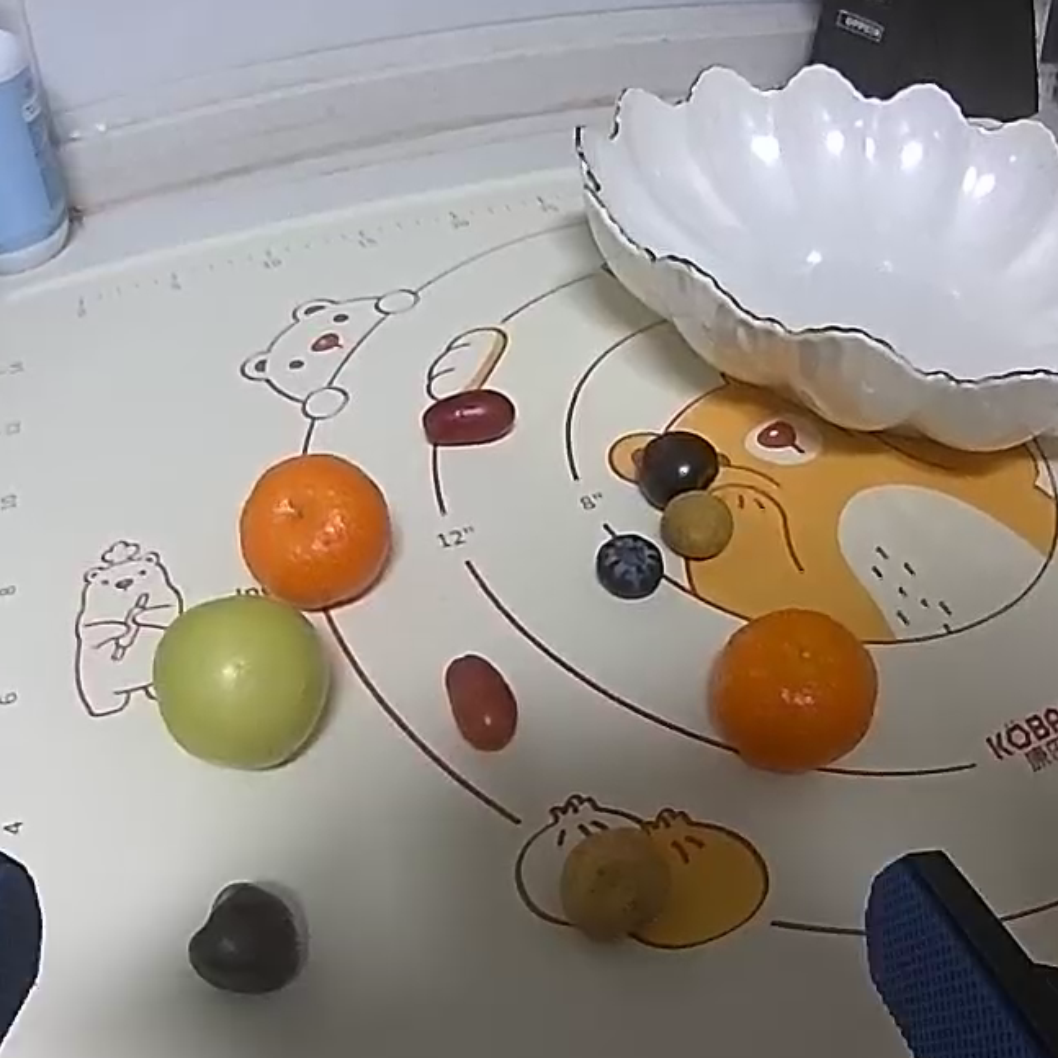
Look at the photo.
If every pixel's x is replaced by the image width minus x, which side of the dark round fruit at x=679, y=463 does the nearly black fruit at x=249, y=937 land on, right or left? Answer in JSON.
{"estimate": "right"}

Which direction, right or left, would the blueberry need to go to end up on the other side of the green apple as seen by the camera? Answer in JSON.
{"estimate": "left"}

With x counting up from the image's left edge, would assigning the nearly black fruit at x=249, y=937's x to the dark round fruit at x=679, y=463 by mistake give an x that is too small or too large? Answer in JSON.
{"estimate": "too small"}

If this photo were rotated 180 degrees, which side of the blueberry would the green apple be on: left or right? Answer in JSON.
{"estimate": "right"}

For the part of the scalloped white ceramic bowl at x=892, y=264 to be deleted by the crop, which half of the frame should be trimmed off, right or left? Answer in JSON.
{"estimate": "right"}

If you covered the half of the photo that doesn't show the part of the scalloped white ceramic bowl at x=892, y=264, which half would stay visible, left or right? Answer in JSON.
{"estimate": "right"}

